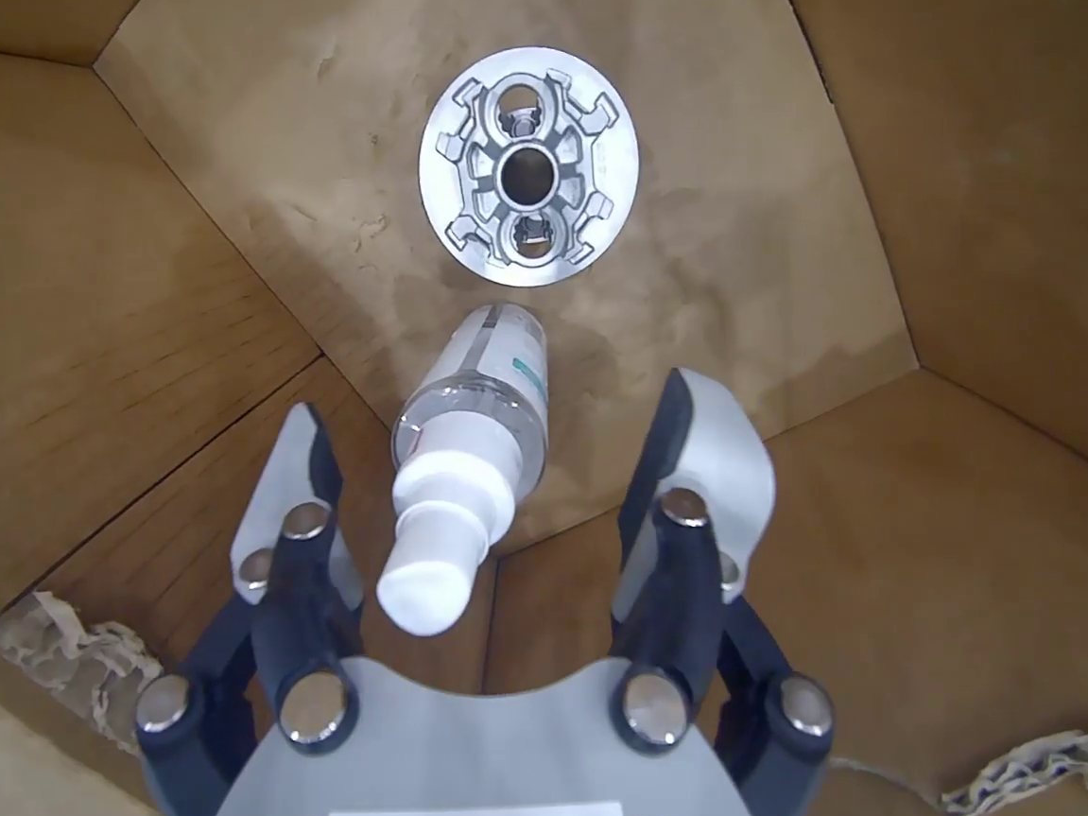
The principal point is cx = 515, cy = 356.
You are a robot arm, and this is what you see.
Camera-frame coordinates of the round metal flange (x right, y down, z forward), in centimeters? (0.7, -7.2, 15.8)
